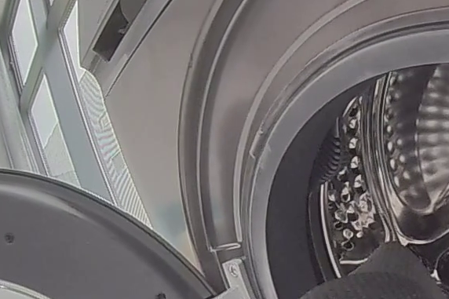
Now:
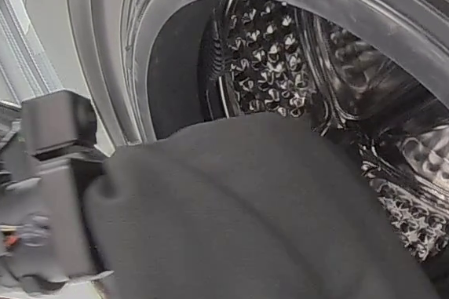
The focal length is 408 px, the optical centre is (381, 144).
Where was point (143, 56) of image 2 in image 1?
[283, 139]
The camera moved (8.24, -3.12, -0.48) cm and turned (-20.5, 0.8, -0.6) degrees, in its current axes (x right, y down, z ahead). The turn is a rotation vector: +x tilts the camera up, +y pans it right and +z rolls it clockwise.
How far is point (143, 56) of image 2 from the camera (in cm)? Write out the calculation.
Match in image 1: (283, 139)
Lens distortion: too large to triangulate
Estimated depth ≈ 21.9 cm
